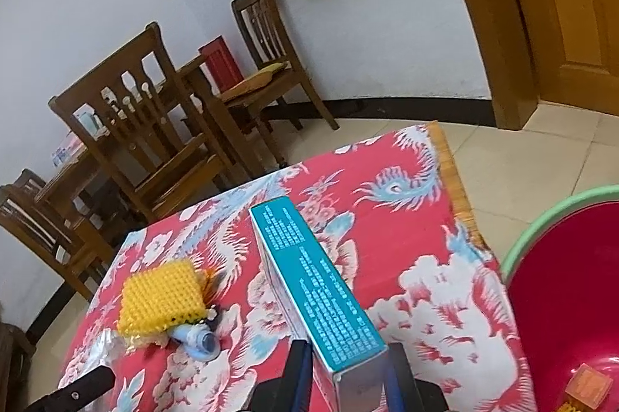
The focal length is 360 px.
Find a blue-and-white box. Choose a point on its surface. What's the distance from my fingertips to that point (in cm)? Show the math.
Where the fingertips would meet: at (351, 359), depth ~ 12.9 cm
Blue-and-white box: at (322, 311), depth ~ 12.3 cm
Forward = object depth - fingertip depth = 12.3 - 12.9 = -0.6 cm
Right of the fingertips ~ -1.0 cm
Down from the fingertips ~ -1.9 cm
Total distance = sqrt(forward**2 + right**2 + down**2) = sqrt((-0.6)**2 + (-1.0)**2 + (-1.9)**2) = 2.2 cm
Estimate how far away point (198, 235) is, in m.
0.460
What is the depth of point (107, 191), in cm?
176.5
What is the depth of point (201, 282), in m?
0.345
